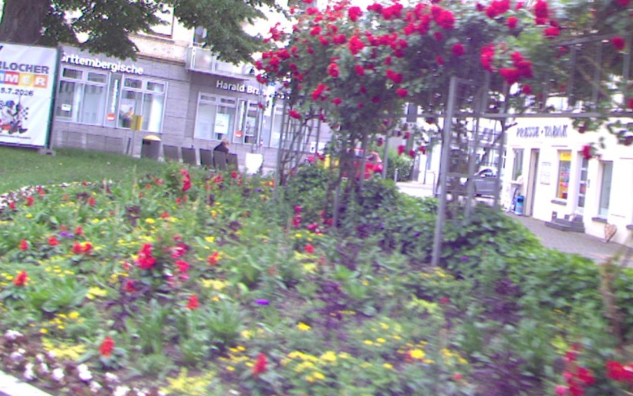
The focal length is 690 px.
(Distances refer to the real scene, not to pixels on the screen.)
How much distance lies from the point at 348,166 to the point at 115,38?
12555 millimetres

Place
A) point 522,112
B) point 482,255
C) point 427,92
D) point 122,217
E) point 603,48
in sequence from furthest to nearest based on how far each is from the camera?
point 122,217 > point 427,92 > point 482,255 > point 522,112 > point 603,48

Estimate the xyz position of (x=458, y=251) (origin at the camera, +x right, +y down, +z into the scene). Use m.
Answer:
(1.20, 0.43, 5.71)

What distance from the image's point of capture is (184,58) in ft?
99.5

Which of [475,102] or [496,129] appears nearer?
[496,129]

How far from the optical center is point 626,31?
3824mm

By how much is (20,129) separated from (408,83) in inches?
363

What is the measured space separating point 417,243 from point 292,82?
374 centimetres

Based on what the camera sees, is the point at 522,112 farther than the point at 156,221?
No

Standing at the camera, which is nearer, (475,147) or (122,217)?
(475,147)

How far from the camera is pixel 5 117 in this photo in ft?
44.1

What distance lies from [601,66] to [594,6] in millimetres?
403

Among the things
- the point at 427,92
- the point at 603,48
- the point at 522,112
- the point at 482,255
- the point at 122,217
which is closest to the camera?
the point at 603,48

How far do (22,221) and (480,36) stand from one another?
4343 millimetres

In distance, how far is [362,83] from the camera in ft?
23.2

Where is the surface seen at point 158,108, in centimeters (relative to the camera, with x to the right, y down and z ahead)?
(-655, -367, 3026)

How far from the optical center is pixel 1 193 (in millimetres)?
8432

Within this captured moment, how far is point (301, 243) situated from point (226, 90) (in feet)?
85.8

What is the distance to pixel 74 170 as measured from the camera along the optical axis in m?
11.9

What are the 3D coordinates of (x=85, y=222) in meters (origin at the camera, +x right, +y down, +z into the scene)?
(-2.04, 0.19, 6.60)

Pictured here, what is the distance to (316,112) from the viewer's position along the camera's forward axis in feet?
24.7

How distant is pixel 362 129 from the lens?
781 cm

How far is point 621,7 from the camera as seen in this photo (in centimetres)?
396
